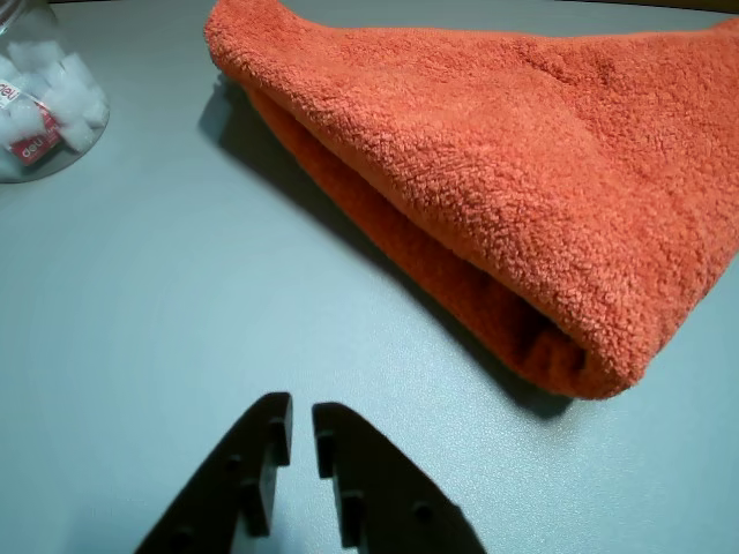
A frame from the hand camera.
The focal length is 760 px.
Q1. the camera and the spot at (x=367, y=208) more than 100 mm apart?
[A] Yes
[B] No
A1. [A]

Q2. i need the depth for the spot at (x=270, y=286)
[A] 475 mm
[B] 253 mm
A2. [B]

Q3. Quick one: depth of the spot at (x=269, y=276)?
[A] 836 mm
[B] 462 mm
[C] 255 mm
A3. [C]

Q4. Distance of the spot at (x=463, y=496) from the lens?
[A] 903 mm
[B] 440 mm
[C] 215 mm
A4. [C]

